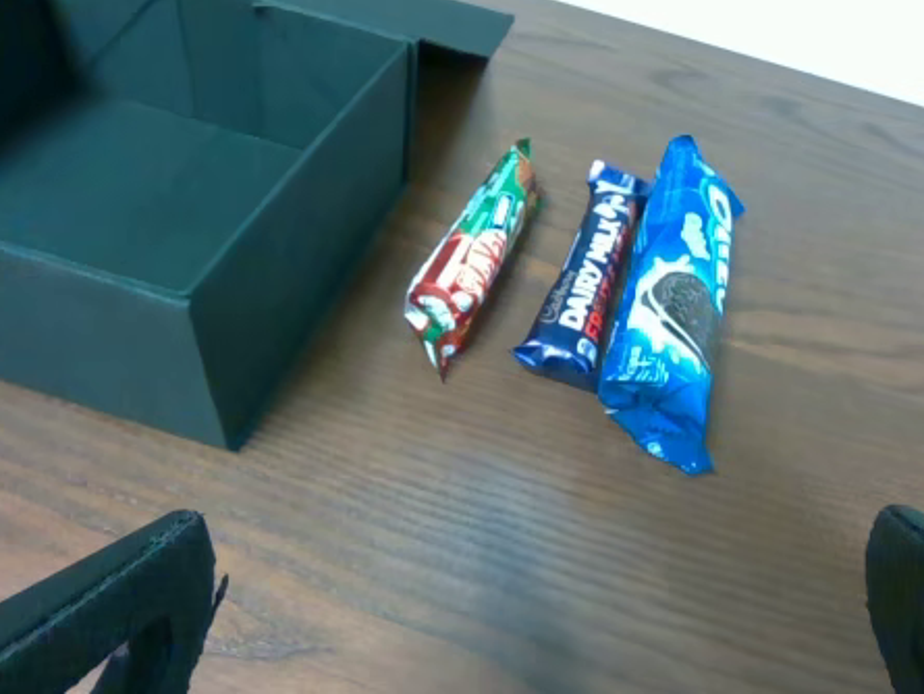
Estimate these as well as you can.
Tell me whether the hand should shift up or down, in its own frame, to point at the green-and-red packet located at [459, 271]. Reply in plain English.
To aim directly at the green-and-red packet located at [459, 271], the end effector must shift, in its own frame, down.
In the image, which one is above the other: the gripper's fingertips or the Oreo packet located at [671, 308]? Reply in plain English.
In the image, the Oreo packet located at [671, 308] is above the gripper's fingertips.
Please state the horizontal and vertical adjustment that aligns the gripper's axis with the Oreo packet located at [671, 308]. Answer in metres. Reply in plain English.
Aligning the claw with the Oreo packet located at [671, 308] in the end effector's frame takes 0.056 m right and 0.038 m down.
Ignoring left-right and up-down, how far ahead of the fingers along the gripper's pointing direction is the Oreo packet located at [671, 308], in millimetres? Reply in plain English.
The approach depth from the fingertips to the Oreo packet located at [671, 308] is about 176 mm.
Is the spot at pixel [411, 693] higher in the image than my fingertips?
No.
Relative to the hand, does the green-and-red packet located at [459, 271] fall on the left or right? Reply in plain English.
To center on the green-and-red packet located at [459, 271], the arm must translate left.
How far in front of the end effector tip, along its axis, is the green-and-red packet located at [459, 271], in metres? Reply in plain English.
The approach-axis offset between the TCP and the green-and-red packet located at [459, 271] is 0.197 m.
